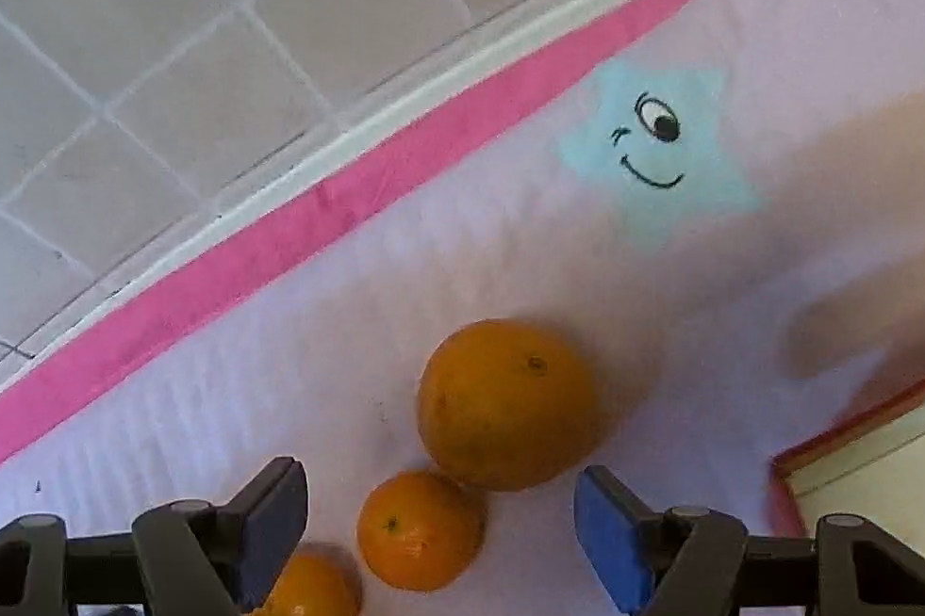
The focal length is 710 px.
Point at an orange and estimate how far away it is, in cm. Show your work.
Location: (421, 522)
Endpoints: (363, 504), (472, 559)
Size in the image = √((472 − 363)² + (559 − 504)²) = 122 px
Actual size ≈ 4.0 cm
Distance = focal length × actual size / size in the image = 710 × 4.0 / 122 = 23.3 cm
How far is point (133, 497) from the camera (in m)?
0.300
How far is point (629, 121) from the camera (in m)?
0.262
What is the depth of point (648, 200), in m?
0.256
